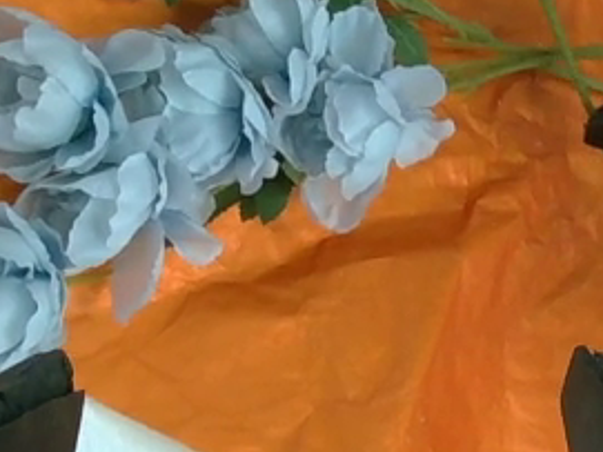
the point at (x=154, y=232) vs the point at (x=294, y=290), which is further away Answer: The point at (x=294, y=290) is deeper.
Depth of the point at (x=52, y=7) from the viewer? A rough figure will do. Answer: 13 in, roughly.
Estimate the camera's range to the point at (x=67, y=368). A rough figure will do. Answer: 6 in, roughly.
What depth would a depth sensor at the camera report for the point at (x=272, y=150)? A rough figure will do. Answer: I'd say 12 in.
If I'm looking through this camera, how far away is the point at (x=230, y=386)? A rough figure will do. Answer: The depth is 13 in.
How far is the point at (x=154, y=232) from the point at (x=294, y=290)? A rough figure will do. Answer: I'd say 3 in.
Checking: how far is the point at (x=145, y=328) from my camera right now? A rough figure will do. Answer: Roughly 13 in.
